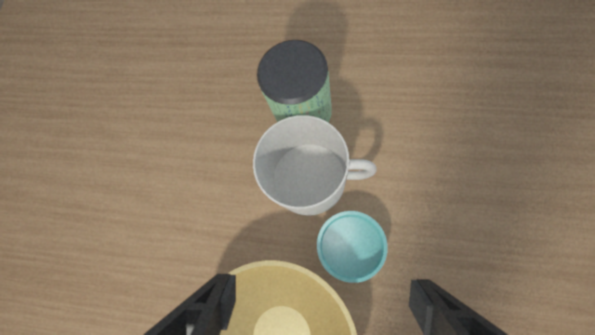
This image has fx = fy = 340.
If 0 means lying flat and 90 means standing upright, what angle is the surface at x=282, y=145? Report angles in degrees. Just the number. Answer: 88
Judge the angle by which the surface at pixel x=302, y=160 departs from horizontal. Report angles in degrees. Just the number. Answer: 0
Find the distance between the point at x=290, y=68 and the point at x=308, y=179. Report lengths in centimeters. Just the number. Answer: 14.0
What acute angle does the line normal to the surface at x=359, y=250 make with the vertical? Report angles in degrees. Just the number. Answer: 0
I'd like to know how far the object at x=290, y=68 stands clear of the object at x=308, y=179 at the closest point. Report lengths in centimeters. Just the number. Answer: 0.5
